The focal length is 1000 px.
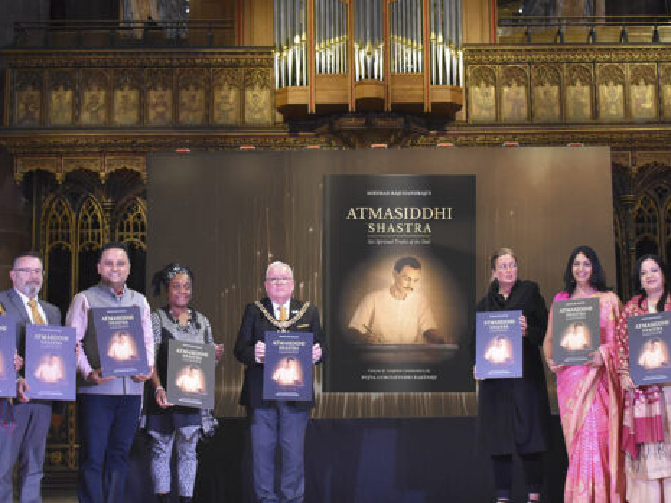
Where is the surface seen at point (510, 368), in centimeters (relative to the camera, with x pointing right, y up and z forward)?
(119, -80, 676)

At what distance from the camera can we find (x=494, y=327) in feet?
22.4

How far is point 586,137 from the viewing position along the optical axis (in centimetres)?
1066

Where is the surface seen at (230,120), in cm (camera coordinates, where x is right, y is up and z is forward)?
(-114, 142, 1084)

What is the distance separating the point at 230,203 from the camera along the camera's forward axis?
815cm

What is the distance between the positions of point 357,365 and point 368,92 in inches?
133

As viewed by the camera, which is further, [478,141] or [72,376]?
[478,141]

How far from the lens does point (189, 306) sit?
758 centimetres

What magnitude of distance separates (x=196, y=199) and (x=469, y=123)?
3.77 metres

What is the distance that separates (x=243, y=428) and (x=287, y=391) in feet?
4.04

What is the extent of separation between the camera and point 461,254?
7871 millimetres

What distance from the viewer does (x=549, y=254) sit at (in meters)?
8.03

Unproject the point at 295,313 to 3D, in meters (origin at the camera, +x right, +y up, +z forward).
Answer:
(-0.28, -0.43, 6.95)

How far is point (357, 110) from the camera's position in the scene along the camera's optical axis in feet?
33.9

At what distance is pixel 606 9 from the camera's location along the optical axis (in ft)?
45.9

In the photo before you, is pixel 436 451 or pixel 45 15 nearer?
pixel 436 451

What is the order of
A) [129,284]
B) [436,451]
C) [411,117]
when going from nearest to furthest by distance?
1. [436,451]
2. [411,117]
3. [129,284]

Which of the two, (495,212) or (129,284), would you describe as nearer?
(495,212)

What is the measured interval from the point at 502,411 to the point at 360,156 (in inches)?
96.2

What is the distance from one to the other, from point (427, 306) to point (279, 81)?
369 cm

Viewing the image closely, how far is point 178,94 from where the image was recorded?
10899mm

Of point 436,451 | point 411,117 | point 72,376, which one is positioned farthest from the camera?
point 411,117

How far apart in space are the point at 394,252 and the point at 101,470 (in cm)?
280
